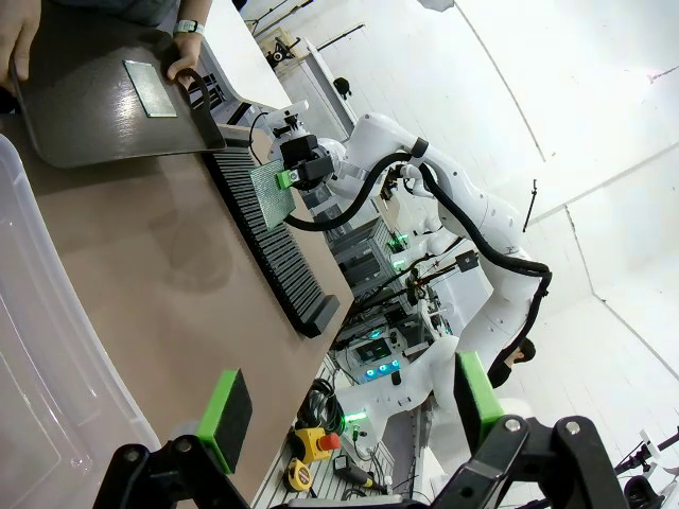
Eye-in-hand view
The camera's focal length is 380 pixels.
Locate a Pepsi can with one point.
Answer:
No Pepsi can in view, so I can't say.
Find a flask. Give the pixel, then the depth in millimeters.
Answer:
I don't see any flask in this image.
Where in the image can you see the tub?
Answer:
(42, 351)
Find any tray and give the pixel.
Answer:
(86, 118)
